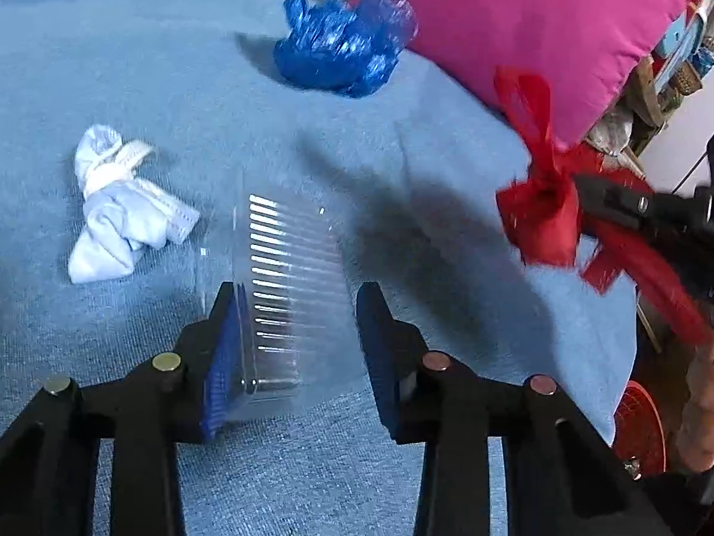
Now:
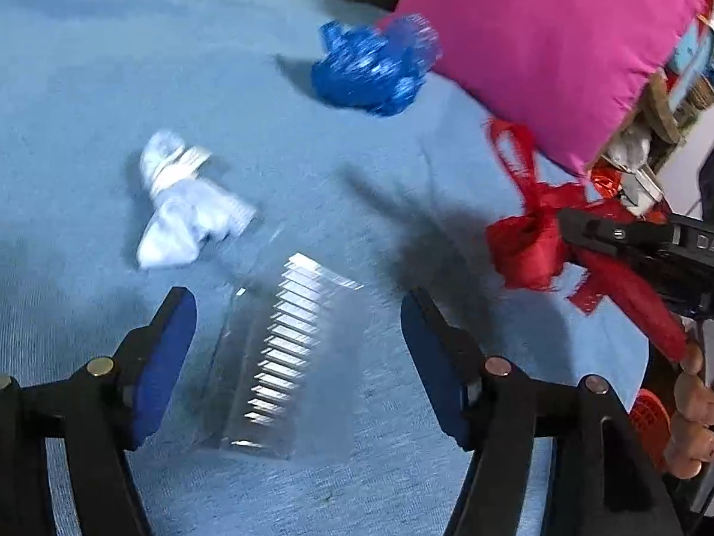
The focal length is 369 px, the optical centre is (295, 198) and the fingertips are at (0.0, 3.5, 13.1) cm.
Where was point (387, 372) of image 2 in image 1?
[353, 395]
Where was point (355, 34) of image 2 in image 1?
[322, 9]
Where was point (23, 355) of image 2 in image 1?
out of view
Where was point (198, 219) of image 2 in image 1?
[130, 229]
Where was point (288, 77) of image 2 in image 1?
[249, 56]
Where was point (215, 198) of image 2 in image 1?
[151, 202]
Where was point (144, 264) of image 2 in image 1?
[76, 278]
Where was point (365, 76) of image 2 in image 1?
[333, 54]
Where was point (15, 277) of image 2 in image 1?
out of view
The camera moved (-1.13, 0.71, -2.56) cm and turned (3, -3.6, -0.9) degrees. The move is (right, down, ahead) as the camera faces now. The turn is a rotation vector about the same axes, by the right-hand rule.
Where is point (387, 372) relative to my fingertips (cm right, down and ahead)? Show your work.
Match in image 1: (353, 395)
Lens distortion: large, but it has little effect on this depth
Corrected for the turn = (353, 395) rotated by (-3, 3.6, 0.9) degrees = (376, 424)
Parallax in y = 424 − 372 = 52 px
Pixels from centre = 424 − 198 = 226 px
Depth = (focal length × move down − pixels from centre × move ahead) / parallax = (369 × 0.71 − 226 × (-2.56)) / 52 = (261.99 − (-578.56)) / 52 = 840.55 / 52 = 16.2 cm
Right of the camera ≈ 4.5 cm
Down from the camera ≈ 8.5 cm
Offset = (right, down, depth) − fingertips = (4.5, 8.5, 16.2) − (0.0, 3.5, 13.1) = (4.5, 5.0, 3.1) cm
Would the fingertips close on that exact spot? no
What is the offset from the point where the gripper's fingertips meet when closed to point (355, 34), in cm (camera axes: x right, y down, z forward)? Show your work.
Match in image 1: (322, 9)
Lens distortion: too large to triangulate
Depth ≈ 27.9 cm
Right of the camera ≈ 4.9 cm
Down from the camera ≈ -13.5 cm
Offset = (right, down, depth) − fingertips = (4.9, -13.5, 27.9) − (0.0, 3.5, 13.1) = (4.9, -17.0, 14.8) cm
Would the fingertips close on that exact spot? no
